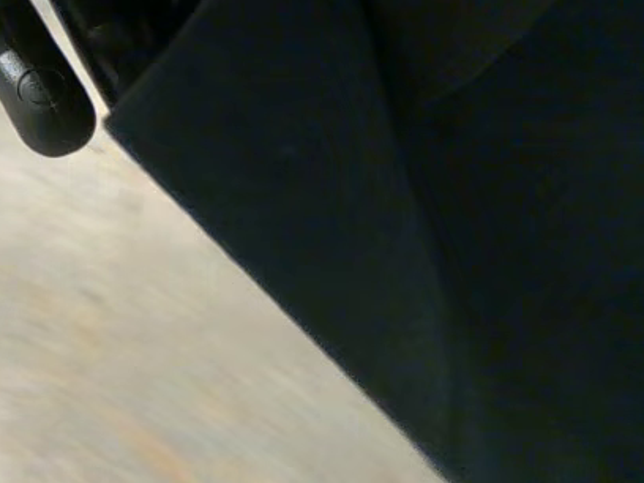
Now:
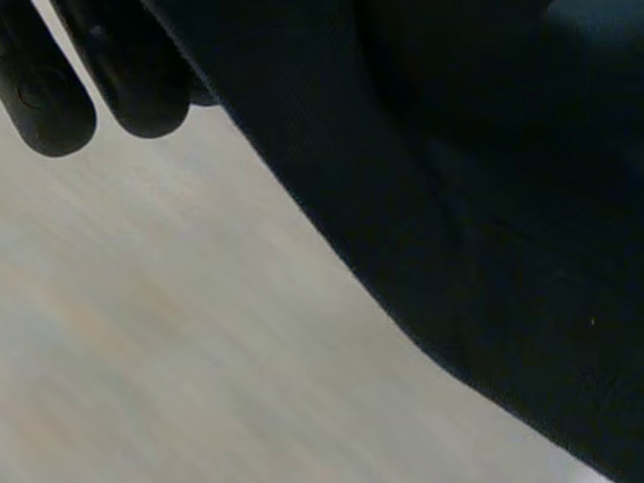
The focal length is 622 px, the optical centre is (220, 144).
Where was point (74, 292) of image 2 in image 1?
out of view
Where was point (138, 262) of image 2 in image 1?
[365, 448]
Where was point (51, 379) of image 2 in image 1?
out of view
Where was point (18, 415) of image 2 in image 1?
out of view
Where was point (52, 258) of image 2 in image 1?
[276, 449]
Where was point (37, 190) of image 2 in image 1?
[251, 377]
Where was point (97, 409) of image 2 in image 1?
out of view
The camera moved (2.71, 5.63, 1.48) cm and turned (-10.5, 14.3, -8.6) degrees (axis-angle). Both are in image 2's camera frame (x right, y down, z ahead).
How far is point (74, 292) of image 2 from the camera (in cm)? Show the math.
Same point in image 1: out of view, so can't triangulate
Depth ~ 53.7 cm
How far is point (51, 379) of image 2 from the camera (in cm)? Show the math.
Same point in image 1: out of view, so can't triangulate
Depth ~ 52.1 cm
